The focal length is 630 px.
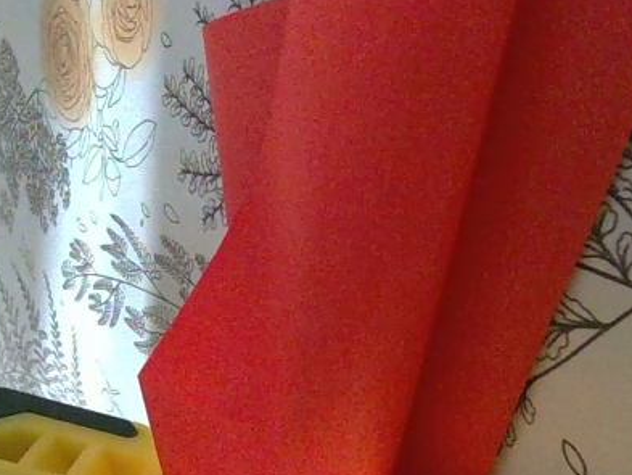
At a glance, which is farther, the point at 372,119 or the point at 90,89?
the point at 90,89

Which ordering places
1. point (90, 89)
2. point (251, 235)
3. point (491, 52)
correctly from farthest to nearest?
point (90, 89) > point (251, 235) > point (491, 52)

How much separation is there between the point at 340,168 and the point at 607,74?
2.9cm

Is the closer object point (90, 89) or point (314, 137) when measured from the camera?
point (314, 137)

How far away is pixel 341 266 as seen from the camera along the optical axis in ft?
0.25

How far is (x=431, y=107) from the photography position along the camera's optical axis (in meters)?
0.07

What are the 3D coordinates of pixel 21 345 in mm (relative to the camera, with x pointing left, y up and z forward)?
(128, -47, 264)

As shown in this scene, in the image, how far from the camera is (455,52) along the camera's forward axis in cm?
6.7

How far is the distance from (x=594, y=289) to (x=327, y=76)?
1.50 inches

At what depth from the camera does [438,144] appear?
0.07 m

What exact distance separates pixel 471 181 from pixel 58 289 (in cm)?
17.7

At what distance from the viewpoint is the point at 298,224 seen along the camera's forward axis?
8.0cm

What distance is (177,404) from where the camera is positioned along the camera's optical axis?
10.4 cm

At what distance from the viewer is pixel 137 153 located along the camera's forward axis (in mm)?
151

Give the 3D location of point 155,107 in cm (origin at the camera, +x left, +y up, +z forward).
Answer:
(3.6, 2.9, 14.1)

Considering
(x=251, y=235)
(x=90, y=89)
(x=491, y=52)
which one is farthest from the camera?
(x=90, y=89)

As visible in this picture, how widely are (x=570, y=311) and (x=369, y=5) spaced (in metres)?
0.04

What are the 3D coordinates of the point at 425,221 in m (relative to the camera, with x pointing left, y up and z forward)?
(-0.012, 0.002, 0.072)

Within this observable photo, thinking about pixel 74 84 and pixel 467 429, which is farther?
pixel 74 84

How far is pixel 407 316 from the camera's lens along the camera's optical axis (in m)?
0.08

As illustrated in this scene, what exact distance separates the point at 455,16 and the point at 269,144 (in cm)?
2.9

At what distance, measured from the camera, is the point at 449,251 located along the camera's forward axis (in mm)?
74

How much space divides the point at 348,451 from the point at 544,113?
49 mm
